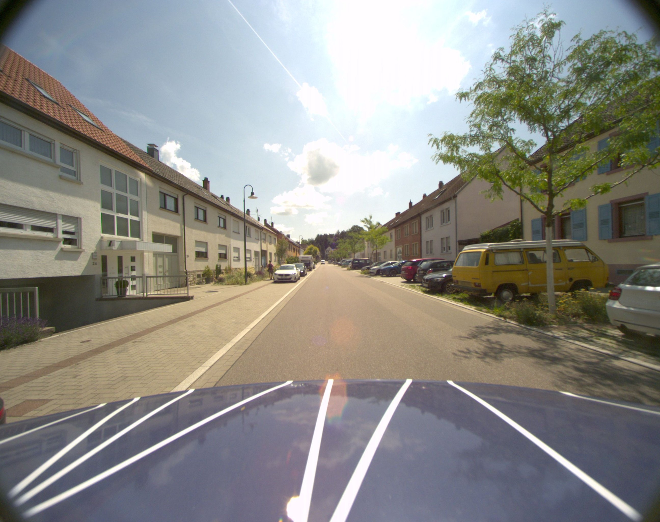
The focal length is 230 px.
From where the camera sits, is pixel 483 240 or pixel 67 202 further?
pixel 483 240

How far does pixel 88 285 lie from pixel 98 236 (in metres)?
2.15

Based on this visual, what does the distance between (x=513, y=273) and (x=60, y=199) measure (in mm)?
16269

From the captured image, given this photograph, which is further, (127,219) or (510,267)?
(127,219)

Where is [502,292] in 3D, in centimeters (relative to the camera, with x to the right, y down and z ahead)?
(550, 92, 744)

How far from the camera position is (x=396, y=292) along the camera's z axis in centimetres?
1209

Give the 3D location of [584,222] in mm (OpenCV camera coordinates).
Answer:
(12059, -1957, 11037)

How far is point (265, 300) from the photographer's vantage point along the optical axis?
34.4 ft

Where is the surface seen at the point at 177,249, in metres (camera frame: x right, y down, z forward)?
(-10.40, -0.97, 15.70)

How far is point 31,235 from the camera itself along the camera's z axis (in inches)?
310

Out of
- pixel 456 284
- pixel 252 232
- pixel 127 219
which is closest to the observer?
pixel 456 284

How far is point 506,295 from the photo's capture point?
7.51 metres

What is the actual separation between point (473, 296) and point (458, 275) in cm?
101

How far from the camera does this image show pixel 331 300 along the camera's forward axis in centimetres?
981

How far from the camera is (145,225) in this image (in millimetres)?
12701

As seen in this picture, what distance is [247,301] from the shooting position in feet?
33.4

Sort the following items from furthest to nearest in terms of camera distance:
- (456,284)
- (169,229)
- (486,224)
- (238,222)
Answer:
(238,222) > (486,224) > (169,229) > (456,284)

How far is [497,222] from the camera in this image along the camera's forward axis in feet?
69.7

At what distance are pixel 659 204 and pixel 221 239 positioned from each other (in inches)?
1013

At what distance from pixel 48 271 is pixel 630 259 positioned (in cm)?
2231

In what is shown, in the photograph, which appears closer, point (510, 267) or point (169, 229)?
point (510, 267)

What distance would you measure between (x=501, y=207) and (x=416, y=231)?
10.9 m

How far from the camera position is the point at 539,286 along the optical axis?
7.45 metres
